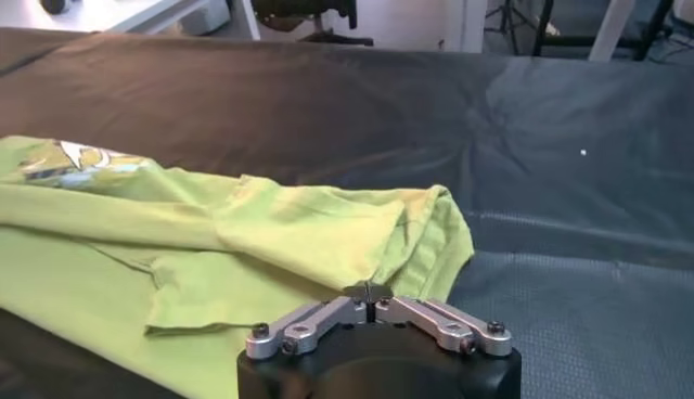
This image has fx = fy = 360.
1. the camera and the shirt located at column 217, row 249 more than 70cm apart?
no
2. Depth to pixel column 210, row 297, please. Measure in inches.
11.1in
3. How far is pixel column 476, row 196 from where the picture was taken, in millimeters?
328mm
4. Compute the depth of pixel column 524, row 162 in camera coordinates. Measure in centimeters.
34.9cm
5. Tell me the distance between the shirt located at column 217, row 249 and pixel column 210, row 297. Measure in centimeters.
4.5cm
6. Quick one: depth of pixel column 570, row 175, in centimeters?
33.1cm
